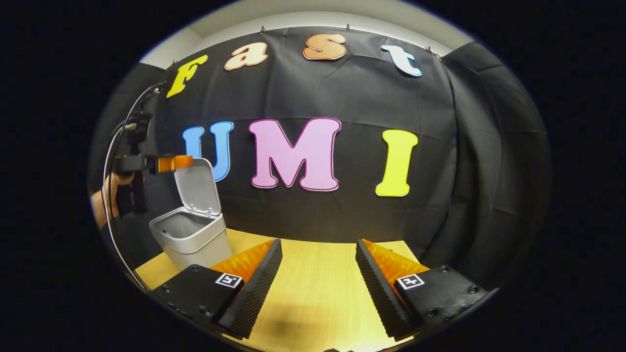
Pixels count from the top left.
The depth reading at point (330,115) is 55 cm.
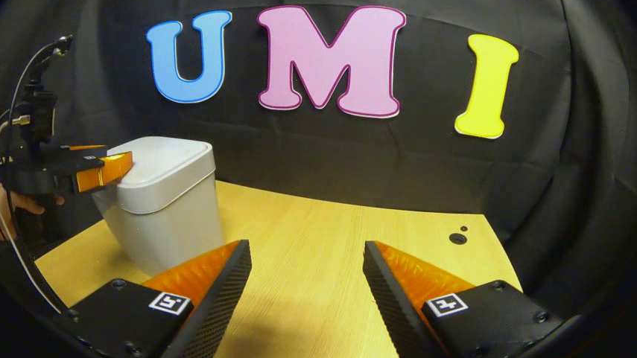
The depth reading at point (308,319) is 38 cm.
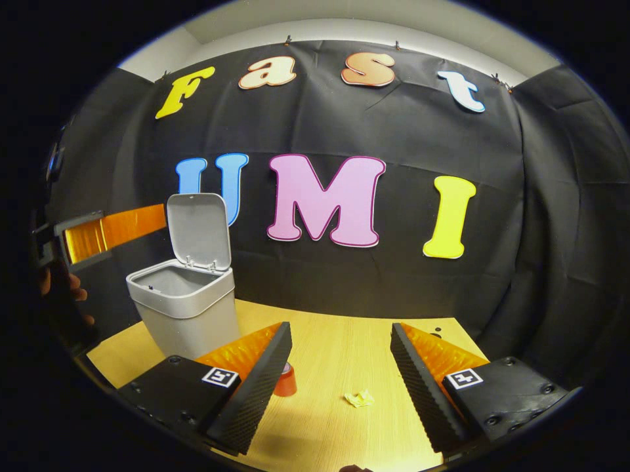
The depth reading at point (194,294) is 31 cm.
